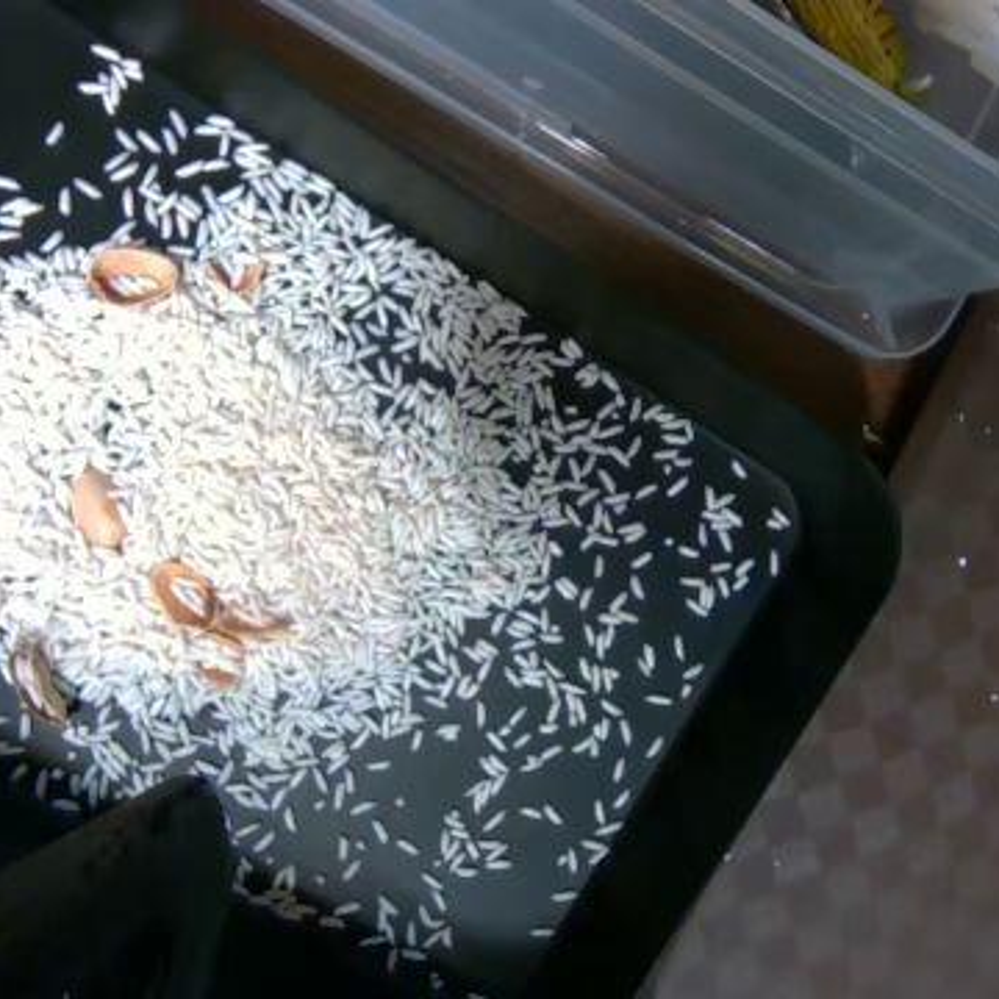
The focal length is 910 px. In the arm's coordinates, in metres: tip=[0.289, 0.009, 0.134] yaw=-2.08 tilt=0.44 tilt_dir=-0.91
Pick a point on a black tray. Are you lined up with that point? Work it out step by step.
Black tray: pixel (761, 697)
Spot straight below the gripper: (522, 602)
Offset right in the picture ≈ 0.062 m
Offset up in the picture ≈ -0.024 m
Picture right, in the arm's axes = (cos(yaw), sin(yaw)) = (cos(-2.08), sin(-2.08)) = (-0.487, -0.873)
Picture up, in the arm's axes = (-sin(yaw), cos(yaw)) = (0.873, -0.487)
Move = offset right × picture right + offset up × picture up = 0.062 × (-0.487, -0.873) + (-0.024) × (0.873, -0.487) = (-0.051, -0.042) m
Goal = tip + move = (0.289, 0.009) + (-0.051, -0.042) = (0.238, -0.033) m
Length of the move = √((-0.051)² + (-0.042)²) = 0.066 m
Lined up (within 0.02 m)? 0.066 ≥ 0.02, so no
